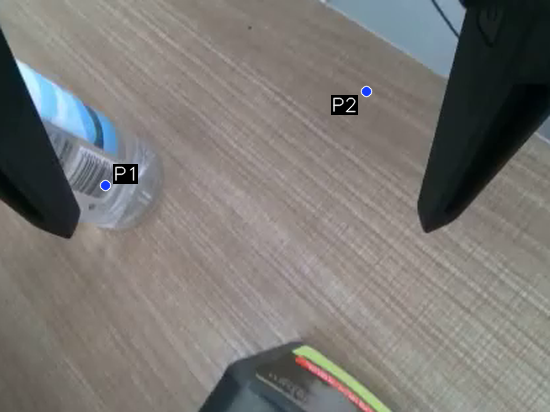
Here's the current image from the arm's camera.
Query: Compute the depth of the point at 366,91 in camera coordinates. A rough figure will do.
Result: approximately 9 inches
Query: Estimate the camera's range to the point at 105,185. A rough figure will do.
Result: approximately 9 inches
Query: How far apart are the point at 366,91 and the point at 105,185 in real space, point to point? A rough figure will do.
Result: approximately 6 inches
